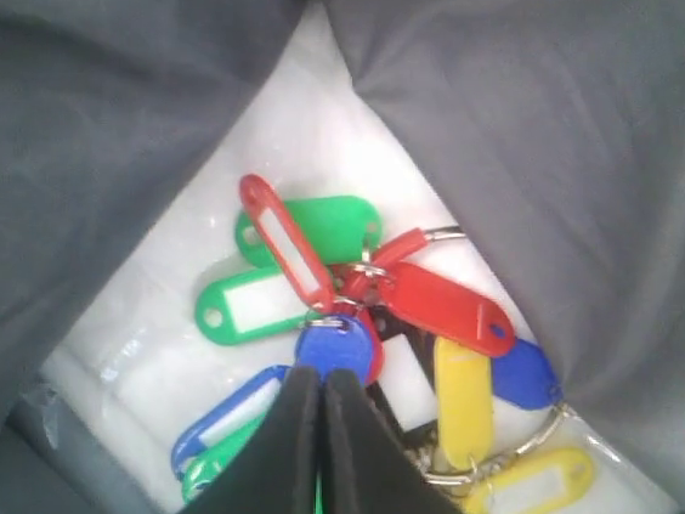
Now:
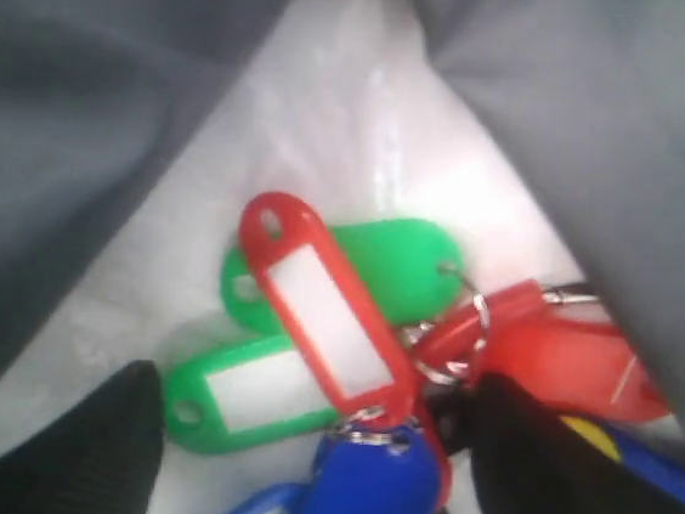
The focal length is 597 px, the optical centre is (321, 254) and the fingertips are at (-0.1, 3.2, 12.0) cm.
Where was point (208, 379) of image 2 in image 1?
[227, 295]
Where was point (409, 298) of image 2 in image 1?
[342, 249]
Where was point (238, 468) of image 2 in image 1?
[243, 356]
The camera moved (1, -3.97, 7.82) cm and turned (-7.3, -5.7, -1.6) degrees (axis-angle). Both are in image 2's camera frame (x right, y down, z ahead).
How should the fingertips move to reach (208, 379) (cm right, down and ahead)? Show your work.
Match in image 1: (227, 295)
Lens distortion: small
Without the rotation = (227, 295) rotated by (7.3, 5.7, 1.6) degrees = (287, 217)
Parallax in y = 217 − 379 = -162 px
Pixels from centre = 217 − 254 = -37 px
Depth = (focal length × move down − pixels from centre × move ahead) / parallax = (597 × (-3.97) − (-37) × 7.82) / (-162) = (-2370.09 − (-289.34)) / (-162) = -2080.75 / (-162) = 12.8 cm
Right of the camera = (x − centre x) × depth / focal length = (208 − 321) × 12.8 / 597 = -2.4 cm
Down from the camera = (y − centre y) × depth / focal length = (379 − 254) × 12.8 / 597 = 2.7 cm
Offset = (right, down, depth) − fingertips = (-2.4, 2.7, 12.8) − (-0.1, 3.2, 12.0) = (-2.3, -0.5, 0.8) cm
Is that point where the fingertips would close? maybe
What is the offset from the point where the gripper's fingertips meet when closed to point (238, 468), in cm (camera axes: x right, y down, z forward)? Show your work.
Match in image 1: (243, 356)
Lens distortion: small
Without the rotation = (243, 356) rotated by (7.3, 5.7, 1.6) degrees = (302, 277)
Parallax in y = 277 − 468 = -191 px
Pixels from centre = 277 − 254 = 23 px
Depth = (focal length × move down − pixels from centre × move ahead) / parallax = (597 × (-3.97) − 23 × 7.82) / (-191) = (-2370.09 − 179.86) / (-191) = -2549.95 / (-191) = 13.4 cm
Right of the camera = (x − centre x) × depth / focal length = (238 − 321) × 13.4 / 597 = -1.9 cm
Down from the camera = (y − centre y) × depth / focal length = (468 − 254) × 13.4 / 597 = 4.8 cm
Offset = (right, down, depth) − fingertips = (-1.9, 4.8, 13.4) − (-0.1, 3.2, 12.0) = (-1.8, 1.6, 1.4) cm
Is that point where the fingertips would close? no
